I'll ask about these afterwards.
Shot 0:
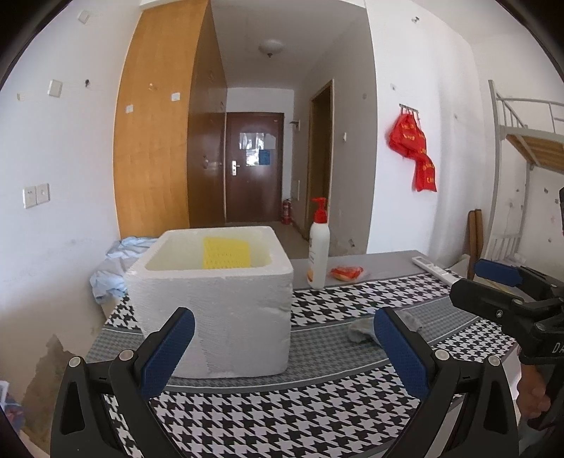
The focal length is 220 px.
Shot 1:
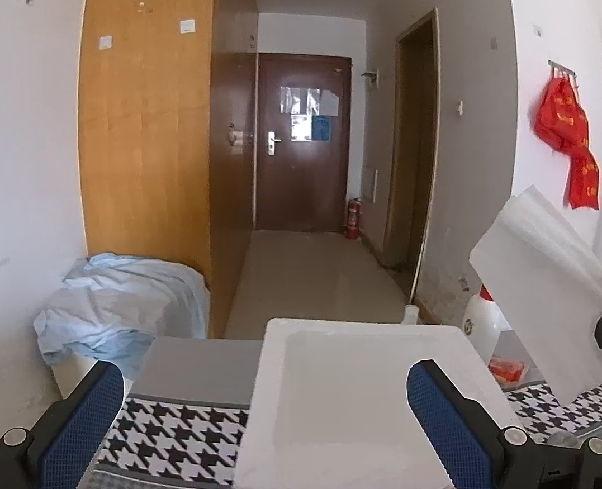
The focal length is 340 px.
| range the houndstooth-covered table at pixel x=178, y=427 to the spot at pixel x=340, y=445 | 7 in |
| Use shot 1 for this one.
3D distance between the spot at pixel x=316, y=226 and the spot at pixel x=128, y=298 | 119 in |
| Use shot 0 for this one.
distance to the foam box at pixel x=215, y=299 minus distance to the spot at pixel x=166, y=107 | -34 in |
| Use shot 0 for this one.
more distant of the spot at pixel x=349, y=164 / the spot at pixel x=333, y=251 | the spot at pixel x=333, y=251 |
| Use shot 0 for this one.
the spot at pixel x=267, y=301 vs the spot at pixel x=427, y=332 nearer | the spot at pixel x=267, y=301 |
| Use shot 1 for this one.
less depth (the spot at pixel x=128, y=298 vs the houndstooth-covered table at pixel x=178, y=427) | the houndstooth-covered table at pixel x=178, y=427 |
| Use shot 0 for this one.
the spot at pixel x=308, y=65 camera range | 87 in |
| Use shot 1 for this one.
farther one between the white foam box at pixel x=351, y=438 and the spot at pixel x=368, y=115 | the spot at pixel x=368, y=115 |
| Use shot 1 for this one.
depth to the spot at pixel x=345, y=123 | 145 in |
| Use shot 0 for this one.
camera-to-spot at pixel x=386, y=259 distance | 25 in |
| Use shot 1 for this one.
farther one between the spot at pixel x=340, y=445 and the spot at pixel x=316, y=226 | the spot at pixel x=316, y=226 |
